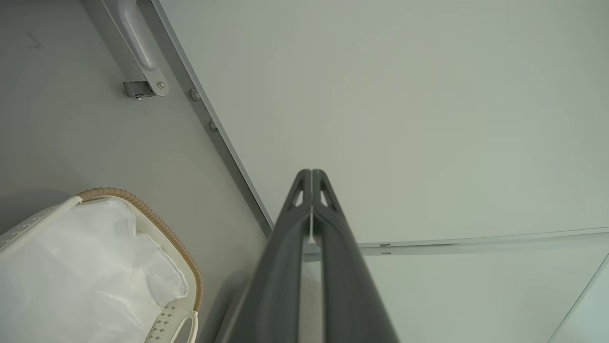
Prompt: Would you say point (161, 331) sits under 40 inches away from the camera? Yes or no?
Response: yes

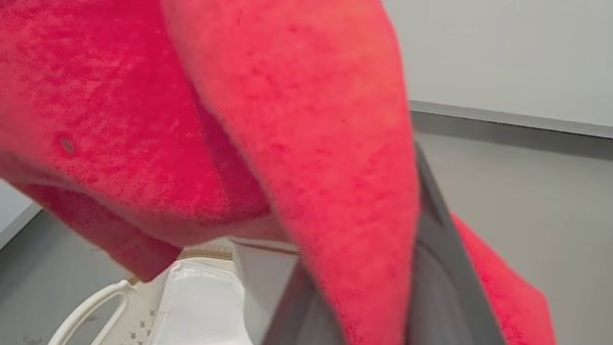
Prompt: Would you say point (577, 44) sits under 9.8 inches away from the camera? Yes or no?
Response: no

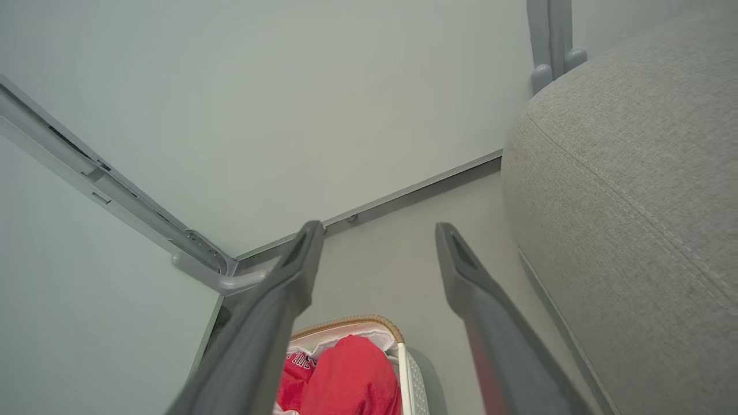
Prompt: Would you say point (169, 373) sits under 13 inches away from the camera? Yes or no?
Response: no

